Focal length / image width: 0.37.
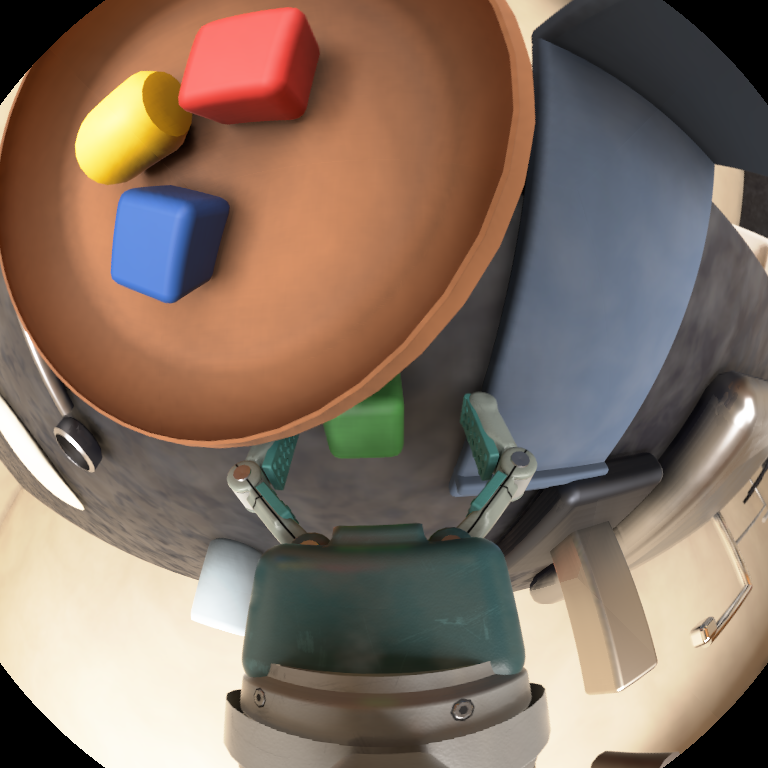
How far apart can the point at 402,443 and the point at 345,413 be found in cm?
2.6

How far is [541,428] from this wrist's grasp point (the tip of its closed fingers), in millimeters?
87

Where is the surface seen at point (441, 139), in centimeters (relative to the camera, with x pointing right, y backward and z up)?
(1.8, -6.6, 7.8)

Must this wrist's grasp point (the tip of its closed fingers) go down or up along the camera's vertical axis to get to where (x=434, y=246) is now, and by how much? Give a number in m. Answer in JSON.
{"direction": "up", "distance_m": 0.053}

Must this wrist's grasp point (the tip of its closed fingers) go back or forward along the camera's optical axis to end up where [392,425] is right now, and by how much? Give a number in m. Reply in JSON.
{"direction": "back", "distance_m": 0.024}

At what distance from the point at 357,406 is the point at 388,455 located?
1.00 inches

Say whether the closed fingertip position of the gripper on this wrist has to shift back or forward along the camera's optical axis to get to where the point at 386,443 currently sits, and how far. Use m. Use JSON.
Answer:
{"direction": "back", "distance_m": 0.019}

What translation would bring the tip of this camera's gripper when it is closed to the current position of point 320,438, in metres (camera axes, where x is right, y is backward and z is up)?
(-0.032, -0.030, -0.018)

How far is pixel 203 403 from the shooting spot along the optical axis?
10.3cm

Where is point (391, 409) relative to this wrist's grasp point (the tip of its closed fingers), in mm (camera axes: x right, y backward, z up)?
(5, 28, 3)

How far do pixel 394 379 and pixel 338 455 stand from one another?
35mm

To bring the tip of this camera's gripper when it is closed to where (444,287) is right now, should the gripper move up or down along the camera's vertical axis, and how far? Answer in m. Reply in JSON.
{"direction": "up", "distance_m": 0.036}

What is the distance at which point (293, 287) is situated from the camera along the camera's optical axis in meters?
0.098

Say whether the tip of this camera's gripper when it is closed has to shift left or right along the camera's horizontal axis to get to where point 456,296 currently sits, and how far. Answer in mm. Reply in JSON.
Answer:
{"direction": "right", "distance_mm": 18}

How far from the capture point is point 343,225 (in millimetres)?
86

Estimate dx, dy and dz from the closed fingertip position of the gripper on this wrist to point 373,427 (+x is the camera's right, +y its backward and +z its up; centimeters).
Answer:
(-0.1, 2.4, -0.3)

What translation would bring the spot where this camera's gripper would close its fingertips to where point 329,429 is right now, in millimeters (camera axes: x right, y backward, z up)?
(-17, 23, -4)

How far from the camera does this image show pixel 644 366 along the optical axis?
0.111m

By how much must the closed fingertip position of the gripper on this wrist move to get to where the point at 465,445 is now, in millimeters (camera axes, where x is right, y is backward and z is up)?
(46, -27, -21)

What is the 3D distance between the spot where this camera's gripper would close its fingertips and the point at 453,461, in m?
0.071
